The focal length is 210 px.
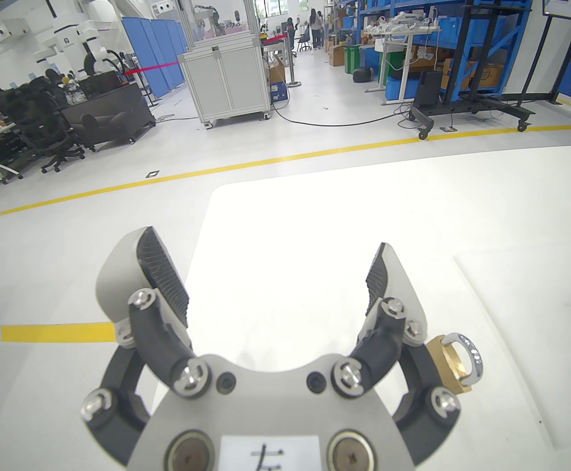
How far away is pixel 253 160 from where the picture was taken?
2078 millimetres

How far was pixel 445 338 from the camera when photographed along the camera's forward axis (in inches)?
6.78

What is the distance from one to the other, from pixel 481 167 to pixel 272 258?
1.379ft

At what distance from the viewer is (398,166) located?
411 mm

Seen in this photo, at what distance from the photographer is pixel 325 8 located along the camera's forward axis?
554.4 centimetres

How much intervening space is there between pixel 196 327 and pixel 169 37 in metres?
8.650

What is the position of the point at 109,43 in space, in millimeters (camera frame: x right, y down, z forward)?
(-3823, -4384, 4369)

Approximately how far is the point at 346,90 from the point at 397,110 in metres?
1.342

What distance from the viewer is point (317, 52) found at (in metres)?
6.498

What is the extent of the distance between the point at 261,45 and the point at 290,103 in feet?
3.085

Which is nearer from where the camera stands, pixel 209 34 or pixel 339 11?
pixel 209 34

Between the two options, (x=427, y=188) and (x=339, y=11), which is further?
(x=339, y=11)

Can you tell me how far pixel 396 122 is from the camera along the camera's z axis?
2218 mm

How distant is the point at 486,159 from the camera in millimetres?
383

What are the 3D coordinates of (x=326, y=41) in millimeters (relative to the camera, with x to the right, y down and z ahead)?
(1477, -5833, 6065)

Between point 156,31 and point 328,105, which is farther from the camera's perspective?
point 156,31

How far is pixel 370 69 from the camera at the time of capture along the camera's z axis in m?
3.606
